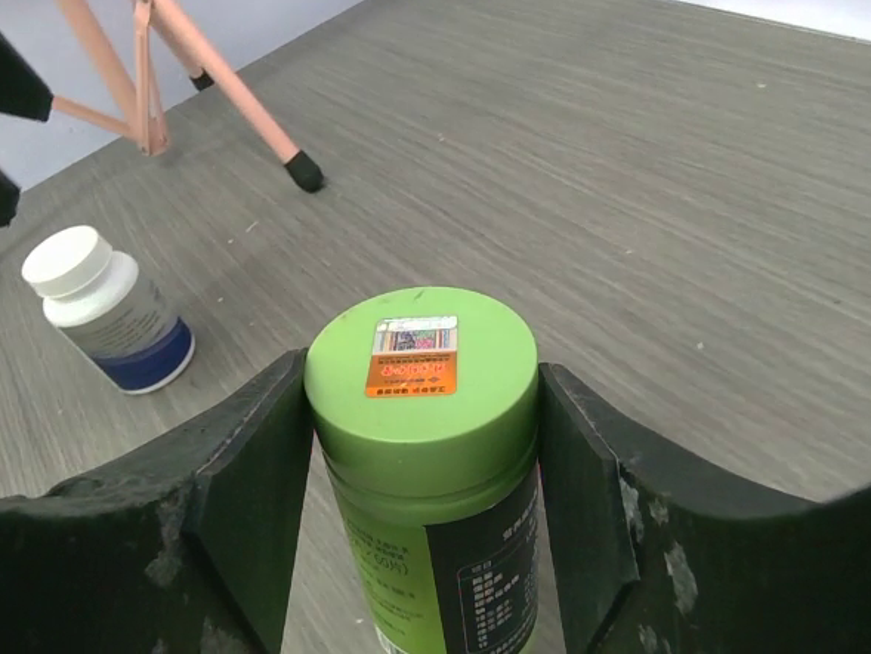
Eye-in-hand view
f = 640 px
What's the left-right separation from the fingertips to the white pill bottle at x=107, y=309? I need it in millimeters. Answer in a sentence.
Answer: The TCP must translate sideways to align with the white pill bottle at x=107, y=309, by 157 mm left.
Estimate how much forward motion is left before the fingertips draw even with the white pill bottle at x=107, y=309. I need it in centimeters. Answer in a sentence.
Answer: In the gripper's forward direction, the gap from the tips to the white pill bottle at x=107, y=309 measures 11.1 cm.
